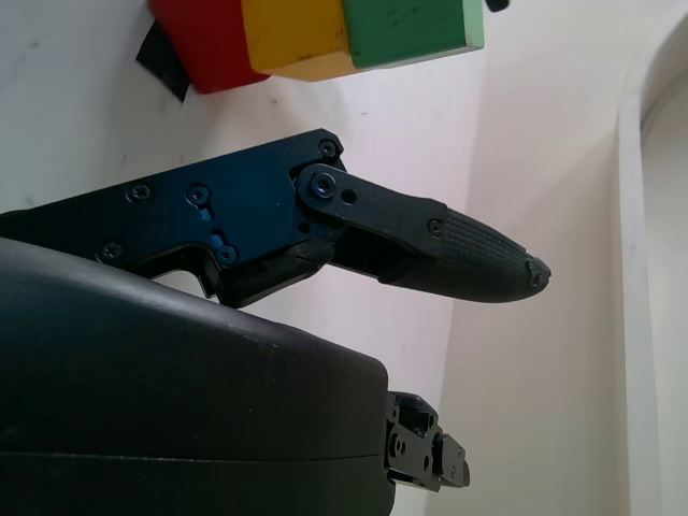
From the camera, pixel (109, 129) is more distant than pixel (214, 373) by five inches.
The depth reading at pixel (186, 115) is nine inches.
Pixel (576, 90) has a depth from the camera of twenty-eight inches.
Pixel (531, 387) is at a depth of twenty-two inches.
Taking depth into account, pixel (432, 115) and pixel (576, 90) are thirteen inches apart.
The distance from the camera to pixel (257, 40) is seven inches.
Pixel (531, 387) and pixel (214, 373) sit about twenty-three inches from each other.
